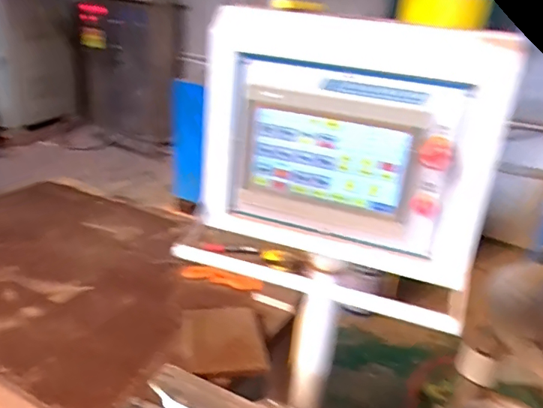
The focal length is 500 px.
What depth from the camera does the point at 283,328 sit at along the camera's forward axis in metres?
1.054

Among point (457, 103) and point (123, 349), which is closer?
point (457, 103)

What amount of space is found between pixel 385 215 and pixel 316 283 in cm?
19.0

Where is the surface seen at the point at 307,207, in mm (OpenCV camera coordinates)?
(57, 5, 801)

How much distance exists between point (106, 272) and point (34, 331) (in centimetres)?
21.0

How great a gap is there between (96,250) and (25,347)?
1.092 feet

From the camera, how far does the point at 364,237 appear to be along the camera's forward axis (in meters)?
0.800

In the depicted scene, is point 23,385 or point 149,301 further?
point 149,301

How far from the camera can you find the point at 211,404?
2.673 ft

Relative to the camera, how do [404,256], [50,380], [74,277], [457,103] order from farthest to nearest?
[74,277]
[50,380]
[404,256]
[457,103]

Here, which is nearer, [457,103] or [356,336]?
[457,103]

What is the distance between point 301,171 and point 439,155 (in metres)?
0.203

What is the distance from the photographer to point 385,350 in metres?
2.219

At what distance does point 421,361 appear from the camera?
85.08 inches

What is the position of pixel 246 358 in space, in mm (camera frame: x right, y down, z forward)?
(-45, 279, 908)

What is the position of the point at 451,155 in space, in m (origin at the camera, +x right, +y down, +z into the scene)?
(0.248, -0.067, 0.696)

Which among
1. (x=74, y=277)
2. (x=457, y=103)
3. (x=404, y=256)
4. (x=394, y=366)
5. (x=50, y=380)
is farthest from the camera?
(x=394, y=366)

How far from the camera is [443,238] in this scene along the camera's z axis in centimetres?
73.3

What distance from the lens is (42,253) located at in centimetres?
124.2

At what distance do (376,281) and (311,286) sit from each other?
0.362 feet

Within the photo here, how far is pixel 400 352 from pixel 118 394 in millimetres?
1623

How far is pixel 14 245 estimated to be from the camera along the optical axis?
121.8cm

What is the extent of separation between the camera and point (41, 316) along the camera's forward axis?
1007mm
